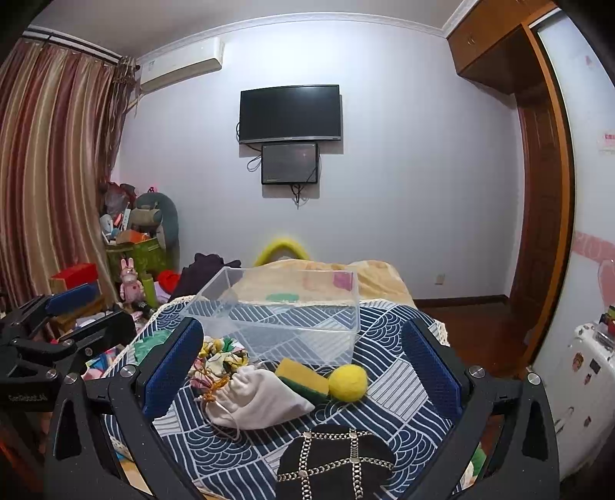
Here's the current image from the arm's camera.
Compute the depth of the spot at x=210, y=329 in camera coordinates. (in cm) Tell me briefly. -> The spot at x=210, y=329 appears at a camera distance of 31.1cm.
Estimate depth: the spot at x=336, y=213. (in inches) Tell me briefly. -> From the viewpoint of this photo, the spot at x=336, y=213 is 66.2in away.
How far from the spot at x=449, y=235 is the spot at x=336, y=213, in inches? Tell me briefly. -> The estimated distance from the spot at x=449, y=235 to the spot at x=336, y=213 is 37.0in.
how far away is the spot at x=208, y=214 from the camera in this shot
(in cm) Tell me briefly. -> The camera sees the spot at x=208, y=214 at a depth of 176.5cm.
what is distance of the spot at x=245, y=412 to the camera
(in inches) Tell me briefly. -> Along the camera's viewing axis, the spot at x=245, y=412 is 8.0in out.
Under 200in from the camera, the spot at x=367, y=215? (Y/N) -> Y
